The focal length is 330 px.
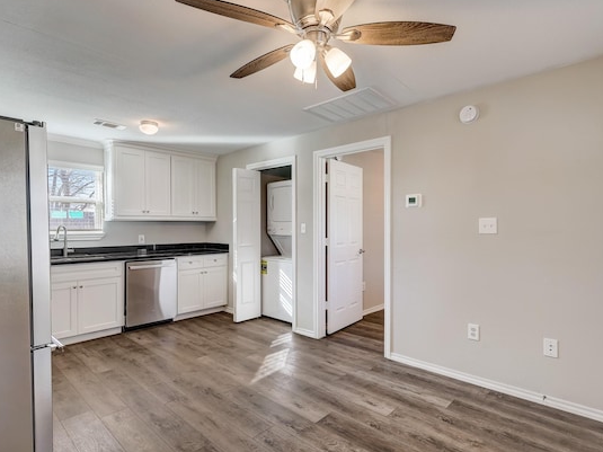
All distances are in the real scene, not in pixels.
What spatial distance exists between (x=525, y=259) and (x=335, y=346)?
76.3 inches

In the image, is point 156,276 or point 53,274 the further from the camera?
point 156,276

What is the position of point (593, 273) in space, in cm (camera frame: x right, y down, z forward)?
(190, 31, 216)

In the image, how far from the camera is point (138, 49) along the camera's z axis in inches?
78.5

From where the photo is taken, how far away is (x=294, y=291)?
3.93m

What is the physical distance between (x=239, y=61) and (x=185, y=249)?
140 inches

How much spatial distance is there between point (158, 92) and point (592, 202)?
3.21 metres

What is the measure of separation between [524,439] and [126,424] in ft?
8.02

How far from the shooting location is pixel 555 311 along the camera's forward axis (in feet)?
7.52

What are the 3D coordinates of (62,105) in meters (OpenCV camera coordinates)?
(-2.09, -1.05, 2.89)

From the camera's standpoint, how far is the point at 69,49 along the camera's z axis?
1.98m

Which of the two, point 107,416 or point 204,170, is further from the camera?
point 204,170

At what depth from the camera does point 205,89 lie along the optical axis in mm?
2598

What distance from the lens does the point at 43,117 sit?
3224 mm

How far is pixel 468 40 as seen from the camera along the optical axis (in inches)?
75.4

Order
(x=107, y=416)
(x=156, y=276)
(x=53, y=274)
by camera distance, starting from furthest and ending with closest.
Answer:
(x=156, y=276) > (x=53, y=274) > (x=107, y=416)

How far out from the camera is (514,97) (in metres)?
2.45

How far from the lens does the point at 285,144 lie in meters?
4.07

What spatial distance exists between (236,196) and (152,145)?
4.39 feet

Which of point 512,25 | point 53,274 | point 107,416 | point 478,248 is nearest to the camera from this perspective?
point 512,25

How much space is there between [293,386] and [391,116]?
251cm

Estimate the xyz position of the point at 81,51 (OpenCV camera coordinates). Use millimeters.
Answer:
(-1335, -1061, 2011)

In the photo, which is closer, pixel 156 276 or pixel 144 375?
pixel 144 375
